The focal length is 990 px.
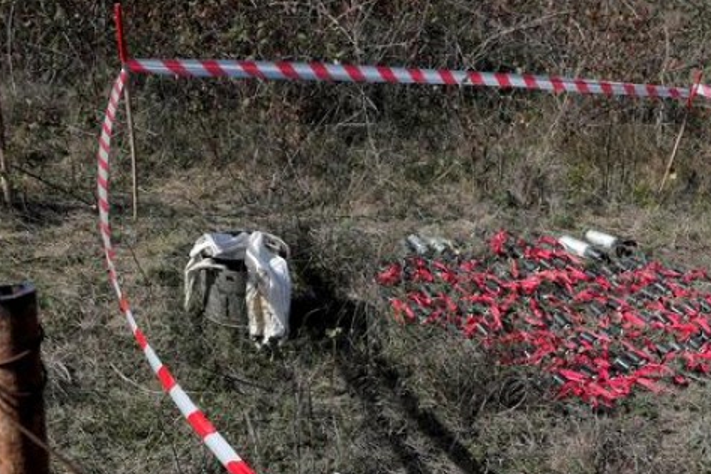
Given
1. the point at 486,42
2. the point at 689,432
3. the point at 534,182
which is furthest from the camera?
the point at 486,42

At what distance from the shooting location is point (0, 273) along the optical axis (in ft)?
18.3

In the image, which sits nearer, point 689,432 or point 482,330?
point 689,432

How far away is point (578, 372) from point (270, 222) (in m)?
2.36

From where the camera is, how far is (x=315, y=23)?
8.99 metres

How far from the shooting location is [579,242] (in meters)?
6.32

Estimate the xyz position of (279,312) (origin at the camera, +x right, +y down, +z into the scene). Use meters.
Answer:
(-0.36, 0.36, 4.75)

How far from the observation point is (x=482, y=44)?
9.37 m

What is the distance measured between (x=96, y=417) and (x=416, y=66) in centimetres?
575

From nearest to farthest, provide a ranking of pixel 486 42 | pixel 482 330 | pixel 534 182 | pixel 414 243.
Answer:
pixel 482 330 → pixel 414 243 → pixel 534 182 → pixel 486 42

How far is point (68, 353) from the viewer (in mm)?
4713

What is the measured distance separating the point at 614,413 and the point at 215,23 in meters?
5.58

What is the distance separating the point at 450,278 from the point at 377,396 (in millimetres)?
1396

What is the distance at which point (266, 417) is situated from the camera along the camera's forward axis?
14.1 ft

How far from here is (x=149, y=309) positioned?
5.14 meters

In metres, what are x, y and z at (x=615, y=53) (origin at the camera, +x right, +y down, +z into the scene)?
(2.35, -1.66, 8.93)

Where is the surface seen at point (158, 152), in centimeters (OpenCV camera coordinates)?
(-145, -62, 760)

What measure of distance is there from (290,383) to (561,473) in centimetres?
134

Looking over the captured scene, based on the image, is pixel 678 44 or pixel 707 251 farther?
pixel 678 44

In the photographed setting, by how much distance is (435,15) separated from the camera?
9.45 metres

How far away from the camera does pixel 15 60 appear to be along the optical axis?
8.69 metres

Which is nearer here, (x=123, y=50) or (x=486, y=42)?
(x=123, y=50)

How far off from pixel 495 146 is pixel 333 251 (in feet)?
8.59
